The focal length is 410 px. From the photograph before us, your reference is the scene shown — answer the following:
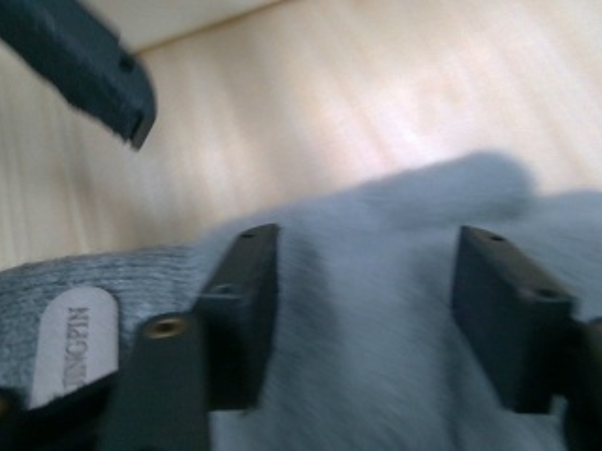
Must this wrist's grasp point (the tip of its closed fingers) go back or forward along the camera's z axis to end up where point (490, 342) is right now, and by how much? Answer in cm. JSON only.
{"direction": "back", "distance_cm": 3.3}

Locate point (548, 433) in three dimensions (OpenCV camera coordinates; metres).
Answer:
(0.056, 0.047, 0.089)

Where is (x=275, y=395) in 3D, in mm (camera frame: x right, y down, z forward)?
(-6, 41, 99)

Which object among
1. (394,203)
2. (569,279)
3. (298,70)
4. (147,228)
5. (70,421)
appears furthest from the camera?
(298,70)

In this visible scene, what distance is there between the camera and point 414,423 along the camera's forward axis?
0.094m

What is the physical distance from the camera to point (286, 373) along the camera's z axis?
0.330 ft

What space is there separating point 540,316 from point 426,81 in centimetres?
14.7

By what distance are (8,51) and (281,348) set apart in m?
0.218

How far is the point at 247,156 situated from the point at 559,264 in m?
0.126

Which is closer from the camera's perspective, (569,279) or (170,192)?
(569,279)

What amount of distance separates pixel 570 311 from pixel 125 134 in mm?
94

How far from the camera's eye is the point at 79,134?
19.4 centimetres

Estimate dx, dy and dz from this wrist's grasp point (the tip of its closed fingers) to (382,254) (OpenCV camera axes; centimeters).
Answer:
(0.9, 0.2, 1.3)

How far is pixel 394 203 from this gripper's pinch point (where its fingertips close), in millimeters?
41

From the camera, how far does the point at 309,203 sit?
16.3cm

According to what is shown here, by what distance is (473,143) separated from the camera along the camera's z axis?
0.566 feet

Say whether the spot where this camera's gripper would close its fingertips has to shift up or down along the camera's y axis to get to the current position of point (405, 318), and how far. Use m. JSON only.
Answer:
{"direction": "down", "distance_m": 0.018}

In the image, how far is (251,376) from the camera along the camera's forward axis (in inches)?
2.84

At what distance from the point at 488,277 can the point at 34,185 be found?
7.45 inches

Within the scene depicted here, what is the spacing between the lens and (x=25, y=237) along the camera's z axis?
17.8cm

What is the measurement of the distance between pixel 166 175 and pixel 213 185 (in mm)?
22

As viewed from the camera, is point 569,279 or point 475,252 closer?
point 475,252

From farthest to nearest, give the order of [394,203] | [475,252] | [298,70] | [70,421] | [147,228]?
[298,70], [147,228], [394,203], [475,252], [70,421]

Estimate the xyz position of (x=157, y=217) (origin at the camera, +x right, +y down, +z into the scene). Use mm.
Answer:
(-60, -4, 175)

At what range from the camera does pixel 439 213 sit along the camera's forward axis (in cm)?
14.2

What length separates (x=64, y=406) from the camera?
6.2cm

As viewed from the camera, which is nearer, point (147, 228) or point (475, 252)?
point (475, 252)
